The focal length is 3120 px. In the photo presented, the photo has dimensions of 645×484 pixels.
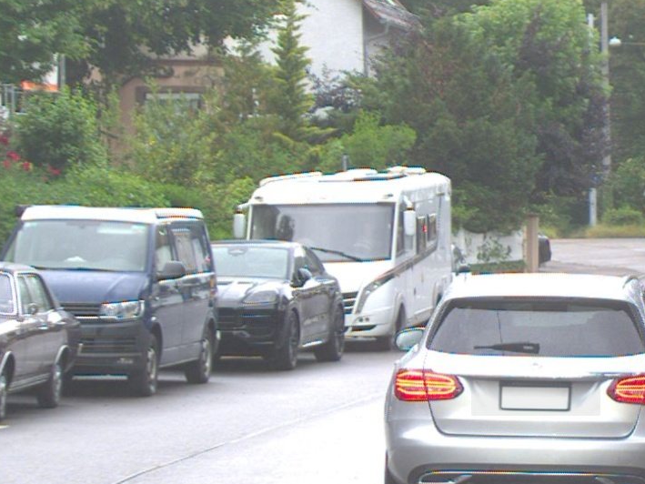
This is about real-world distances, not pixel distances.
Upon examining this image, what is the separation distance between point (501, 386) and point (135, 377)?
1646 centimetres

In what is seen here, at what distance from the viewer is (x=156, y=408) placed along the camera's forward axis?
31368 millimetres

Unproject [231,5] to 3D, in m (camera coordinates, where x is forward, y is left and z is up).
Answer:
(65.02, 1.89, 4.89)

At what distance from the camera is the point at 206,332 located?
34.3m

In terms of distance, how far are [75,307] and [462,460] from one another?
13.9 meters

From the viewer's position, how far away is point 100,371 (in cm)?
3221

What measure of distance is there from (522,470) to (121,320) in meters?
16.4

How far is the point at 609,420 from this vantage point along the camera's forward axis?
16474 millimetres

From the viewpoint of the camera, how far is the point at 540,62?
256ft

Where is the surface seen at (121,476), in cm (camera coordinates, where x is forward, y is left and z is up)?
(2194, 142, -164)

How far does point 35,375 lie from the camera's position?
2813 cm

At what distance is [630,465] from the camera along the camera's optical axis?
1642 cm

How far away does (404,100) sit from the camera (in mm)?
77382

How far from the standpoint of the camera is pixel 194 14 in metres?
65.0

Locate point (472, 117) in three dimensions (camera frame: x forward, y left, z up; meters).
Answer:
(73.30, -3.52, 2.91)

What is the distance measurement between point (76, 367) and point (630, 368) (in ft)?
45.6
